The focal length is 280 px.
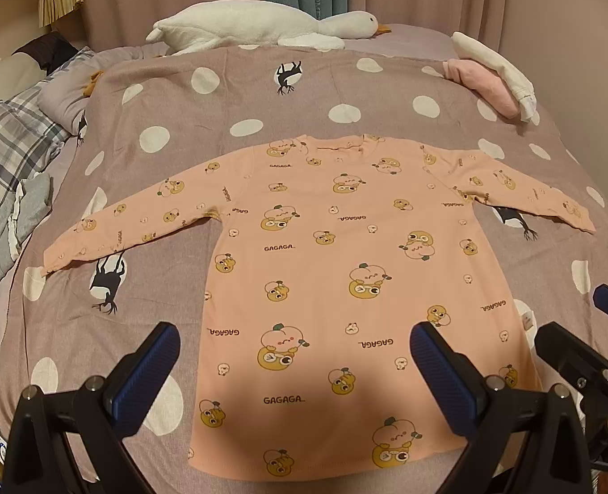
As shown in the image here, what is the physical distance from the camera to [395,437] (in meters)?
0.18

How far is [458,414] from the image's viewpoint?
2.50 inches

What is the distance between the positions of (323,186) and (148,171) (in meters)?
0.32

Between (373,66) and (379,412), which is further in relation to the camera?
(373,66)

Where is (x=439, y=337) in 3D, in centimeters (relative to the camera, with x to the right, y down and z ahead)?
(5.2, 3.4, 9.2)

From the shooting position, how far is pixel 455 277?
28.1cm

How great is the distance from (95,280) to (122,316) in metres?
0.09

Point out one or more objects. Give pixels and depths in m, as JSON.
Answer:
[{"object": "peach shirt", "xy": [342, 276], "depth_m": 0.290}, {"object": "spotted bedspread", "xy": [208, 102], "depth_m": 0.517}]

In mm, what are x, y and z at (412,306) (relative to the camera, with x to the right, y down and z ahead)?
(112, 61, 263)

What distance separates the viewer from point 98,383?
0.06 m

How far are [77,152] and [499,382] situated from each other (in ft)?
2.75

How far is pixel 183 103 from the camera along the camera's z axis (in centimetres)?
50.2

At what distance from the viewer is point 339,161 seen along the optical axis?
411 millimetres

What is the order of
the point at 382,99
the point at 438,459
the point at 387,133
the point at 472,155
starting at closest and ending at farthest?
the point at 438,459
the point at 472,155
the point at 387,133
the point at 382,99

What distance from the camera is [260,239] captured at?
32.4 cm

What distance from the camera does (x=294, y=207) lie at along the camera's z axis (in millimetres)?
357

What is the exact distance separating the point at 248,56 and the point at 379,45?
519 mm

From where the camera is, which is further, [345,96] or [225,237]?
[345,96]
